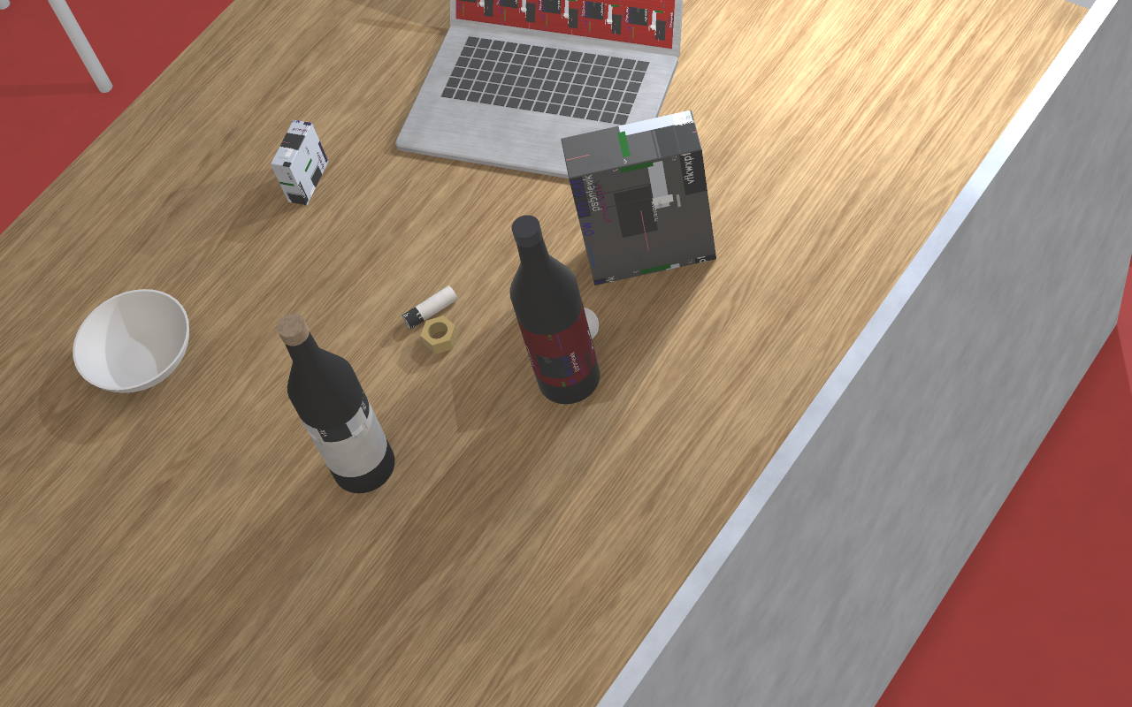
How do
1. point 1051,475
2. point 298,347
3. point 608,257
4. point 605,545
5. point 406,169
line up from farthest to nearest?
point 1051,475, point 406,169, point 608,257, point 605,545, point 298,347

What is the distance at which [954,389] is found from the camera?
1987 mm

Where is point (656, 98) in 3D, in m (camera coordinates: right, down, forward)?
(0.120, -0.337, 2.216)

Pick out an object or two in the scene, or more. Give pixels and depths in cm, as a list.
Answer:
- laptop (541, 78): 226.7 cm
- bottle (335, 411): 182.3 cm

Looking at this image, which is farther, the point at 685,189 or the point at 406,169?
the point at 406,169

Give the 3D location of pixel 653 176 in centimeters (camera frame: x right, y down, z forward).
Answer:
(10.1, -20.3, 192.5)

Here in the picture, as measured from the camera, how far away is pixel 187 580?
1944 millimetres

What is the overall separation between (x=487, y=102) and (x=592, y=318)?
40.7 centimetres

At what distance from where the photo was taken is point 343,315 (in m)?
2.116

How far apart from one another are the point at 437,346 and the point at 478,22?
53.3 centimetres

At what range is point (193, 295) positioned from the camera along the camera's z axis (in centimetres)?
217.1

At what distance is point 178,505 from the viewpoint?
2002 millimetres

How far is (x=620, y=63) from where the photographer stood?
7.411 ft

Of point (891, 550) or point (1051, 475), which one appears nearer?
point (891, 550)

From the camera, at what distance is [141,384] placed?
2.046m

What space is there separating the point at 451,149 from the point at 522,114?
4.18 inches

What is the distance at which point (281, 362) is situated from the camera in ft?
6.863

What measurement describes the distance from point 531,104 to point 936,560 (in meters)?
0.846
